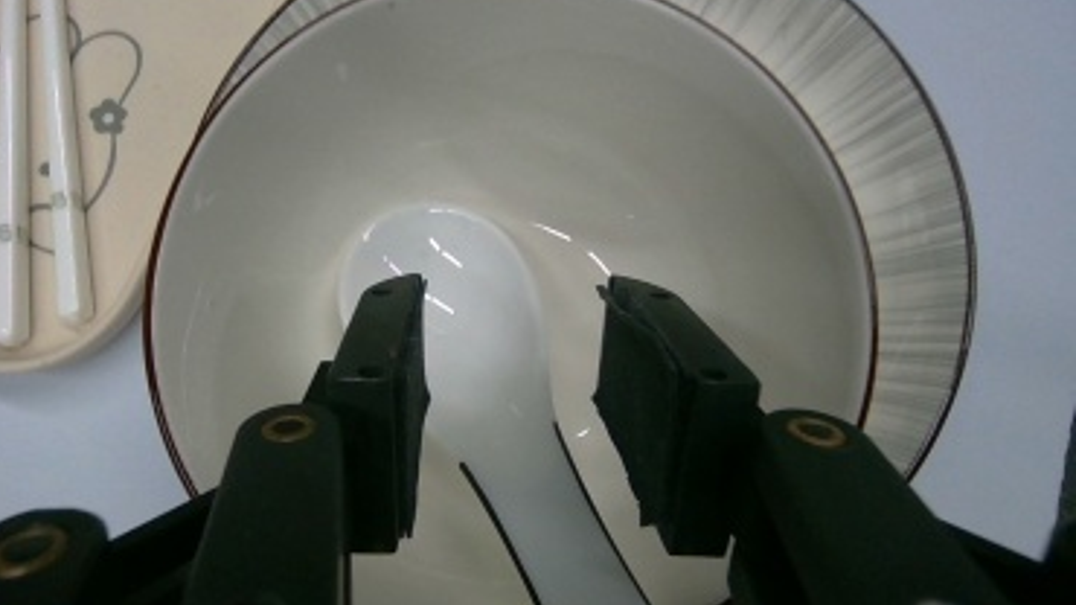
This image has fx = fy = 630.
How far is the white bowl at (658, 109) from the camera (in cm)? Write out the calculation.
Real span ~ 15.9 cm
Edges: (198, 139), (960, 360)
Span in pixels = sqrt((960 - 198)**2 + (360 - 139)**2) = 793 px
Distance from the camera = focal length * real span / span in pixels = 630 * 15.9 / 793 = 12.6 cm
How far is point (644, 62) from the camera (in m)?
0.117
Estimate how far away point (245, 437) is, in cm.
7.1
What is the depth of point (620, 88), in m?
0.124
